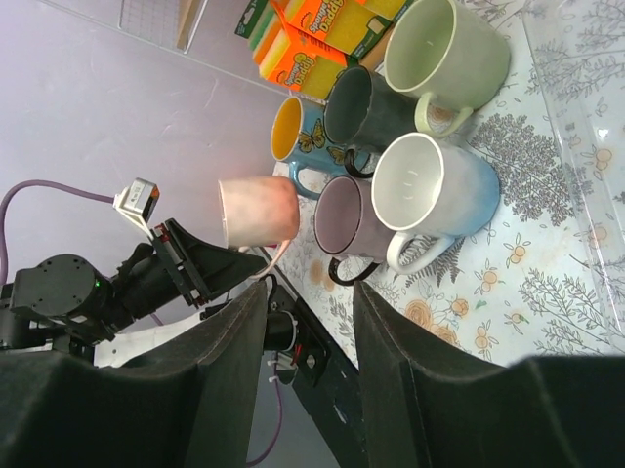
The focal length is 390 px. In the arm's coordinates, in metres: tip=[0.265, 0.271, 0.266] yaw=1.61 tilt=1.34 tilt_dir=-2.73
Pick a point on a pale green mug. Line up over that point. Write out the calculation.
Pale green mug: pixel (445, 58)
Going straight down, the gripper lands at: (599, 312)
Offset right in the picture ≈ -0.041 m
Offset up in the picture ≈ 0.209 m
Picture right, in the arm's axes = (cos(yaw), sin(yaw)) = (cos(1.61), sin(1.61)) = (-0.039, 0.999)
Picture up, in the arm's axes = (-sin(yaw), cos(yaw)) = (-0.999, -0.039)
Move = offset right × picture right + offset up × picture up = -0.041 × (-0.039, 0.999) + 0.209 × (-0.999, -0.039) = (-0.207, -0.049) m
Target = tip + move = (0.265, 0.271) + (-0.207, -0.049) = (0.058, 0.222) m
Length of the move = √((-0.207)² + (-0.049)²) = 0.213 m
Already lined up (within 0.02 m)? 0.213 ≥ 0.02, so no
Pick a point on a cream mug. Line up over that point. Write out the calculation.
Cream mug: pixel (259, 205)
Going straight down, the gripper lands at: (599, 312)
Offset right in the picture ≈ -0.244 m
Offset up in the picture ≈ 0.126 m
Picture right, in the arm's axes = (cos(yaw), sin(yaw)) = (cos(1.61), sin(1.61)) = (-0.039, 0.999)
Picture up, in the arm's axes = (-sin(yaw), cos(yaw)) = (-0.999, -0.039)
Move = offset right × picture right + offset up × picture up = -0.244 × (-0.039, 0.999) + 0.126 × (-0.999, -0.039) = (-0.116, -0.249) m
Target = tip + move = (0.265, 0.271) + (-0.116, -0.249) = (0.149, 0.022) m
Length of the move = √((-0.116)² + (-0.249)²) = 0.275 m
Already lined up (within 0.02 m)? 0.275 ≥ 0.02, so no
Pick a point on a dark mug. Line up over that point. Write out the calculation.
Dark mug: pixel (337, 218)
Going straight down, the gripper lands at: (599, 312)
Offset right in the picture ≈ -0.223 m
Offset up in the picture ≈ 0.120 m
Picture right, in the arm's axes = (cos(yaw), sin(yaw)) = (cos(1.61), sin(1.61)) = (-0.039, 0.999)
Picture up, in the arm's axes = (-sin(yaw), cos(yaw)) = (-0.999, -0.039)
Move = offset right × picture right + offset up × picture up = -0.223 × (-0.039, 0.999) + 0.120 × (-0.999, -0.039) = (-0.111, -0.227) m
Target = tip + move = (0.265, 0.271) + (-0.111, -0.227) = (0.154, 0.044) m
Length of the move = √((-0.111)² + (-0.227)²) = 0.253 m
Already lined up (within 0.02 m)? 0.253 ≥ 0.02, so no
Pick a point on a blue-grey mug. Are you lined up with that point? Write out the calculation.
Blue-grey mug: pixel (303, 145)
Going straight down, the gripper lands at: (599, 312)
Offset right in the picture ≈ -0.238 m
Offset up in the picture ≈ 0.210 m
Picture right, in the arm's axes = (cos(yaw), sin(yaw)) = (cos(1.61), sin(1.61)) = (-0.039, 0.999)
Picture up, in the arm's axes = (-sin(yaw), cos(yaw)) = (-0.999, -0.039)
Move = offset right × picture right + offset up × picture up = -0.238 × (-0.039, 0.999) + 0.210 × (-0.999, -0.039) = (-0.201, -0.246) m
Target = tip + move = (0.265, 0.271) + (-0.201, -0.246) = (0.064, 0.025) m
Length of the move = √((-0.201)² + (-0.246)²) = 0.318 m
Lined up (within 0.02 m)? 0.318 ≥ 0.02, so no
